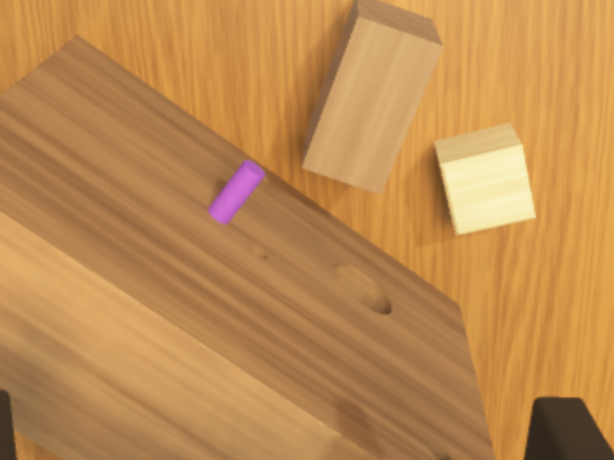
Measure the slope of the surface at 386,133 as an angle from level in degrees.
0
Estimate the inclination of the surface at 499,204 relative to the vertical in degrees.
90
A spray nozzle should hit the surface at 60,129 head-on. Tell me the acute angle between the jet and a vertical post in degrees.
90
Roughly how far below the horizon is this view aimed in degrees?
67
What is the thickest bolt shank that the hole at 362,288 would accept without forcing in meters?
0.026
